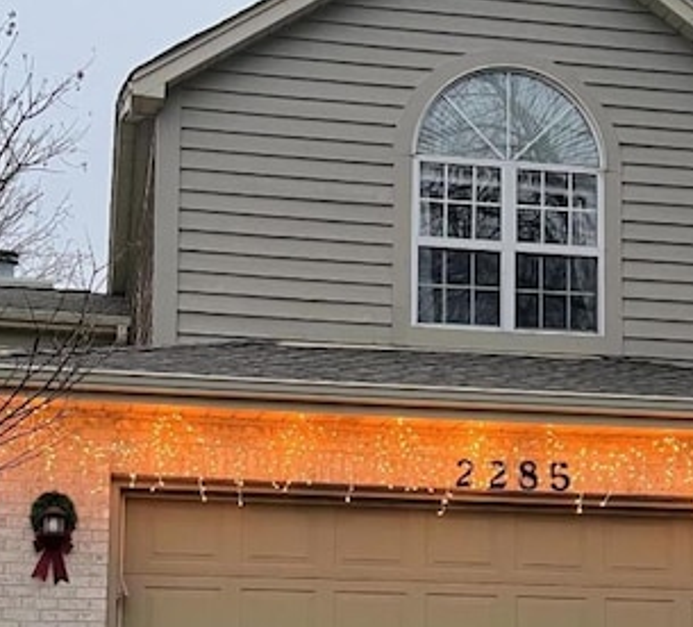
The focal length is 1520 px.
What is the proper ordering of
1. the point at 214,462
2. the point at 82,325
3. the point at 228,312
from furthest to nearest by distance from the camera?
the point at 228,312 > the point at 214,462 > the point at 82,325

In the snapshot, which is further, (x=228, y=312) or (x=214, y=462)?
(x=228, y=312)

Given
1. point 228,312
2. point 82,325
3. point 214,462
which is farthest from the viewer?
point 228,312

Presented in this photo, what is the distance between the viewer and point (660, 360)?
11.2m

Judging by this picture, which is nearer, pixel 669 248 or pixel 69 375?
pixel 69 375

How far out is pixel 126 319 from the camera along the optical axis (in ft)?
48.7

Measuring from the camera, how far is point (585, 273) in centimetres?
1123

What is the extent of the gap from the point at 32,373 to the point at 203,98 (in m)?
3.83

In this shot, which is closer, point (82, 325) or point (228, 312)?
point (82, 325)

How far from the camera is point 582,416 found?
9107mm

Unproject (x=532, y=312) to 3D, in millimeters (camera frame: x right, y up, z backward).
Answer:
(1356, 7, -11076)

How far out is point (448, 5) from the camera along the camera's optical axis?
37.8ft

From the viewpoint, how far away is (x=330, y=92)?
36.7 ft

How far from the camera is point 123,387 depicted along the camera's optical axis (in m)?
8.53

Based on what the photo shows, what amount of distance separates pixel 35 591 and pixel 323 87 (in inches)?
174

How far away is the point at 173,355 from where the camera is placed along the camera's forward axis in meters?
9.51

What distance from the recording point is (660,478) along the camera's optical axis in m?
9.57

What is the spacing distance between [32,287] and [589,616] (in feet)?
28.7

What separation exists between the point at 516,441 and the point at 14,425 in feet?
10.9

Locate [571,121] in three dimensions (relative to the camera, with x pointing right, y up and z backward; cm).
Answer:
(169, 144, -1151)

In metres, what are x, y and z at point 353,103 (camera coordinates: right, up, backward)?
(0.05, 1.54, -11.21)

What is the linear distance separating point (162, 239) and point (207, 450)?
84.4 inches

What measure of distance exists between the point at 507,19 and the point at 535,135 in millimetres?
924
